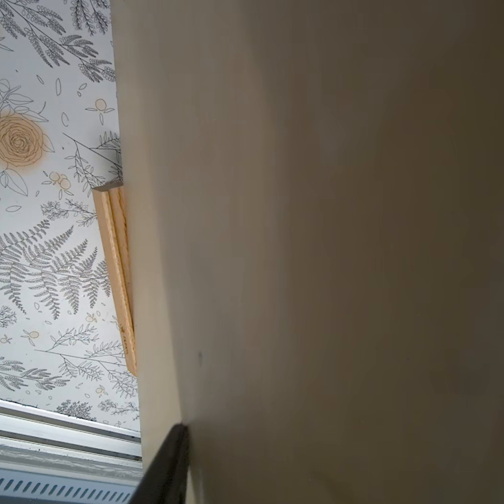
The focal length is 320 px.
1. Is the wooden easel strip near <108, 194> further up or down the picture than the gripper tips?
up
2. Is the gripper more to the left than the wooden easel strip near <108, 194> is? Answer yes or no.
no
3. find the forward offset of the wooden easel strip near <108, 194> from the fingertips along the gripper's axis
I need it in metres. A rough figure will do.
0.21 metres
